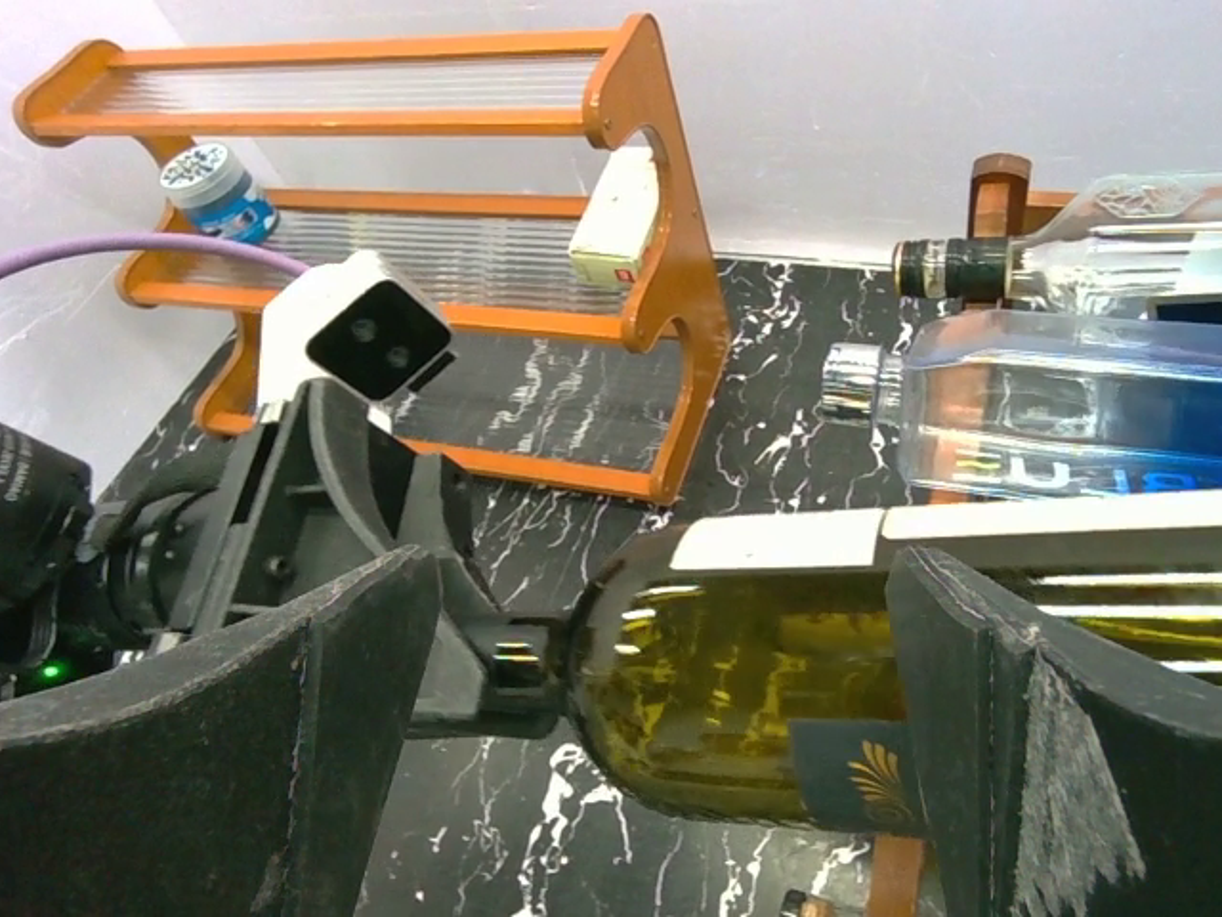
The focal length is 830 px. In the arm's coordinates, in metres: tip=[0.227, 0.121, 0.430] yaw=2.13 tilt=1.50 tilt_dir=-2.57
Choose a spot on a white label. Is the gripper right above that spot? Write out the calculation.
White label: pixel (781, 539)
Spot straight below the gripper: (708, 649)
Error right in the image ≈ 0.019 m
Error up in the image ≈ 0.020 m
Image right, in the arm's axes = (cos(yaw), sin(yaw)) = (cos(2.13), sin(2.13)) = (-0.531, 0.848)
Image up, in the arm's axes = (-sin(yaw), cos(yaw)) = (-0.848, -0.531)
Move = error right * image right + error up * image up = 0.019 * (-0.531, 0.848) + 0.020 * (-0.848, -0.531) = (-0.027, 0.005) m
Goal = tip + move = (0.227, 0.121) + (-0.027, 0.005) = (0.200, 0.126) m
Length of the move = sqrt((-0.027)^2 + 0.005^2) = 0.027 m
Lined up (within 0.02 m)? 0.027 >= 0.02, so no
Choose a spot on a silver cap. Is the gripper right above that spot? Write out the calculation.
Silver cap: pixel (850, 381)
Spot straight below the gripper: (708, 649)
Error right in the image ≈ 0.042 m
Error up in the image ≈ 0.148 m
Image right, in the arm's axes = (cos(yaw), sin(yaw)) = (cos(2.13), sin(2.13)) = (-0.531, 0.848)
Image up, in the arm's axes = (-sin(yaw), cos(yaw)) = (-0.848, -0.531)
Move = error right * image right + error up * image up = 0.042 * (-0.531, 0.848) + 0.148 * (-0.848, -0.531) = (-0.148, -0.043) m
Goal = tip + move = (0.227, 0.121) + (-0.148, -0.043) = (0.079, 0.078) m
Length of the move = sqrt((-0.148)^2 + (-0.043)^2) = 0.154 m
Lined up (within 0.02 m)? 0.154 >= 0.02, so no
